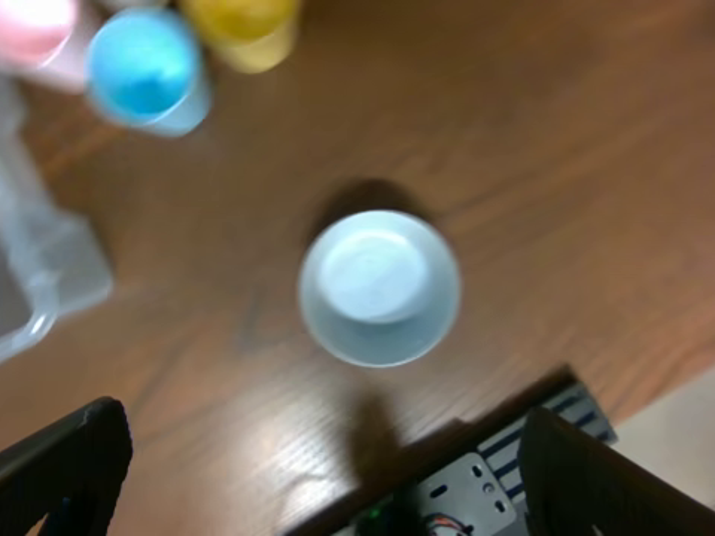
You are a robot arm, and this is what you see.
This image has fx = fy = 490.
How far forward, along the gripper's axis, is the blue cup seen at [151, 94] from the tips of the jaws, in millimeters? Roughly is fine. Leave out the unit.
338

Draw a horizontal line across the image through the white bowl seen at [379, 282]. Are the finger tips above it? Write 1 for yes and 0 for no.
0

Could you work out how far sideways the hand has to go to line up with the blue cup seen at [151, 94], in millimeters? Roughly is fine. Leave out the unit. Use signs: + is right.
-136

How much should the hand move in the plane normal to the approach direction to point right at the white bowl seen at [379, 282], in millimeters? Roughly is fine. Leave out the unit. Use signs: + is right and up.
+51, -113

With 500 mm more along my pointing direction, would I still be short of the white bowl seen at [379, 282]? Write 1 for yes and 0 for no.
0

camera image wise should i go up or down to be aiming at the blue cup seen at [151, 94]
up

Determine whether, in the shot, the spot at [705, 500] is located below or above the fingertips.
below

